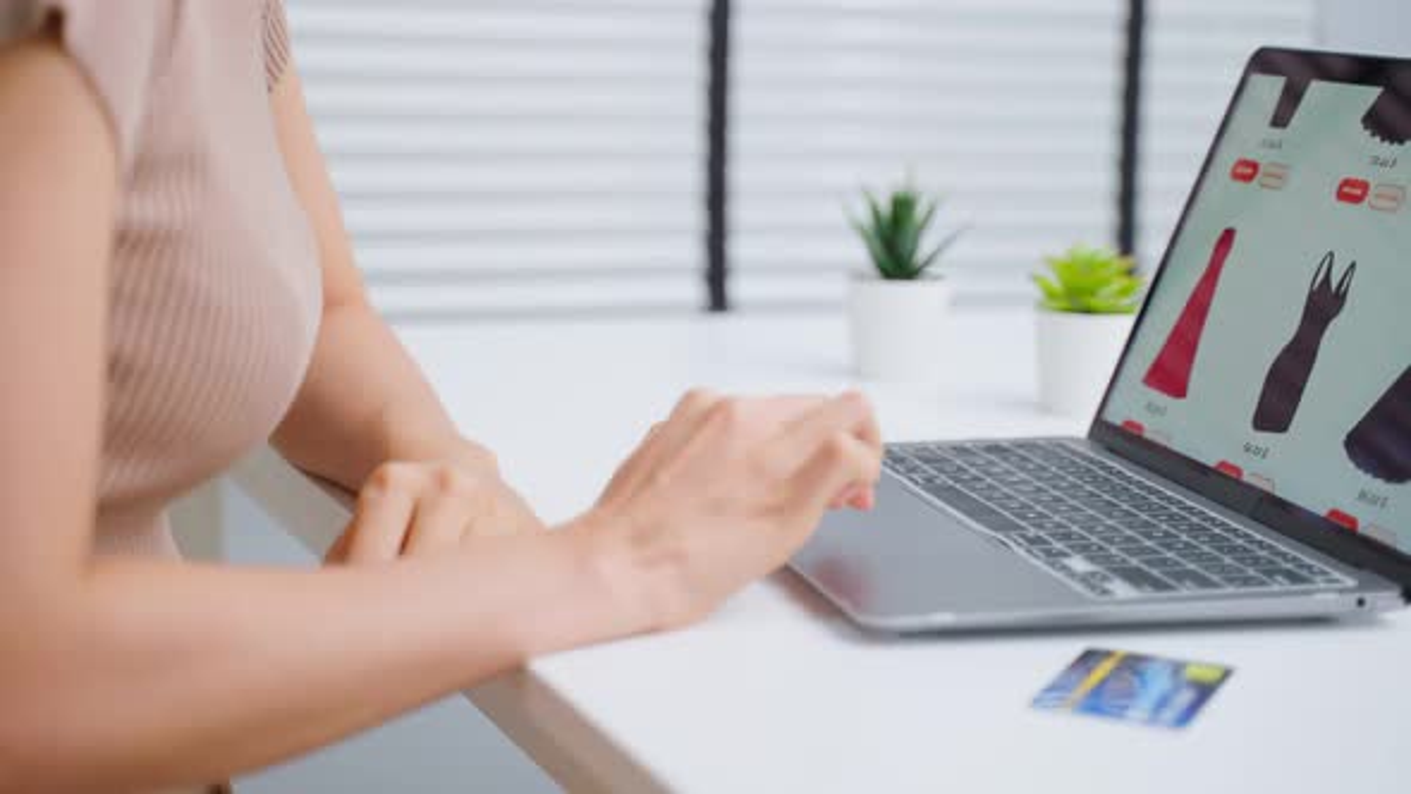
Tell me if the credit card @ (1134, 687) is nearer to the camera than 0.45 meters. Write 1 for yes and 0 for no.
0
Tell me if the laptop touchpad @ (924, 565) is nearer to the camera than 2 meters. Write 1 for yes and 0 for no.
1
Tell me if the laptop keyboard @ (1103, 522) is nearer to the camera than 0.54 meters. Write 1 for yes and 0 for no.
0
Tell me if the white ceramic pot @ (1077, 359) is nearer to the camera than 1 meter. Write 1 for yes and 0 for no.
0
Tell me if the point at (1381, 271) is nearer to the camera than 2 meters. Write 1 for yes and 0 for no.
1
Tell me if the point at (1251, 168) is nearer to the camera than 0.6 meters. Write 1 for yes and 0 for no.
0
